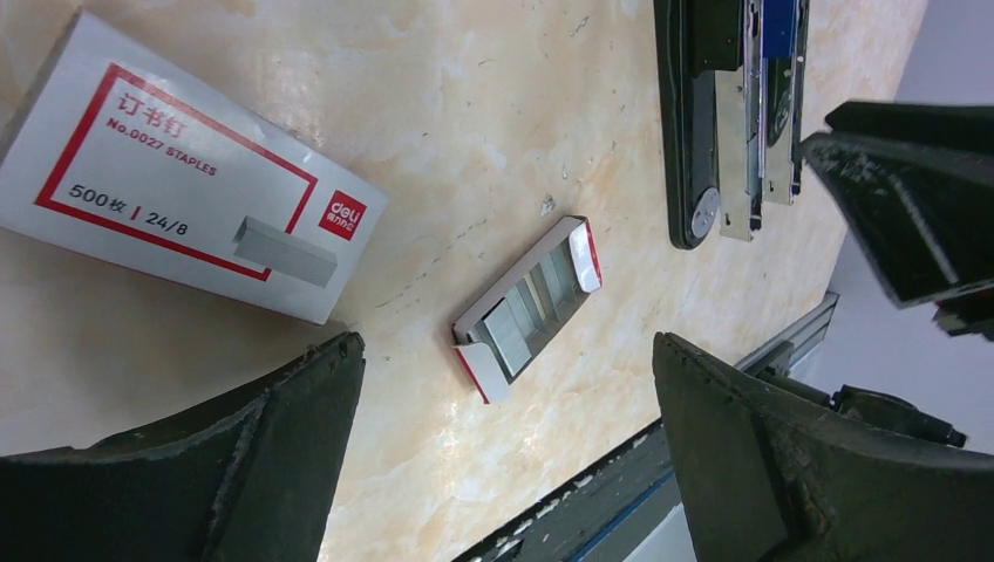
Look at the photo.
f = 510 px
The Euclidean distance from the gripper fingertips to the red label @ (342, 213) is 59 mm.
